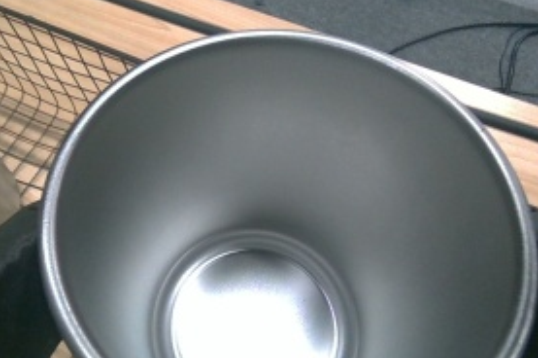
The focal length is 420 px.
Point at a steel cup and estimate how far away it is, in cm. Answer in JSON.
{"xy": [290, 224], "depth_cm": 11.9}
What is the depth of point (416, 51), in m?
1.207
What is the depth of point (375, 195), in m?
0.096
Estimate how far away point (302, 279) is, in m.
0.124
